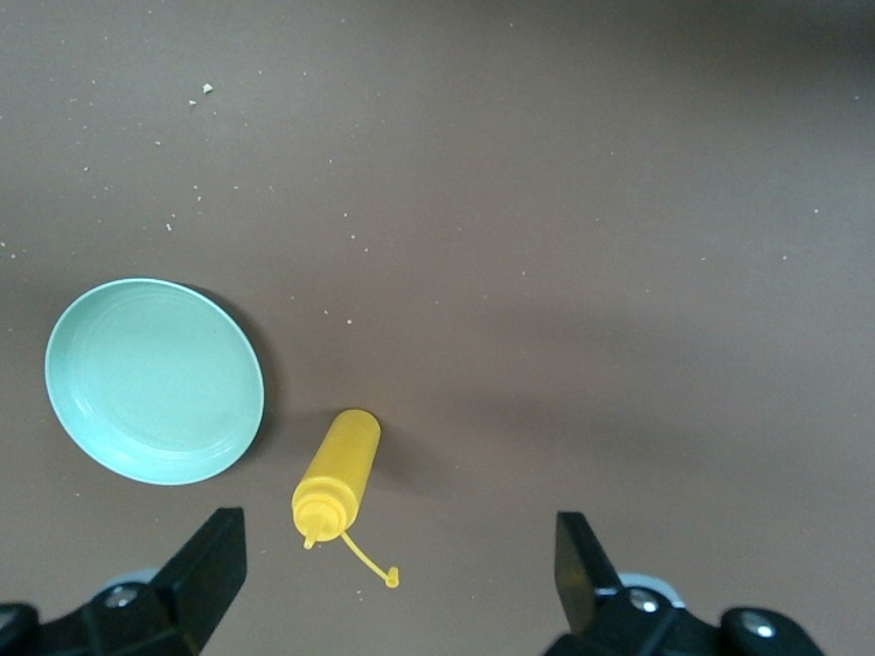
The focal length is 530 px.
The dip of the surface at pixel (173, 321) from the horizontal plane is 4°.
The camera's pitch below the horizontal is 75°.
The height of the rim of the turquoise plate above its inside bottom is 0.02 metres.
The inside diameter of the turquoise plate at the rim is 0.19 metres.
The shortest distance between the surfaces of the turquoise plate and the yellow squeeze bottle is 0.07 metres.
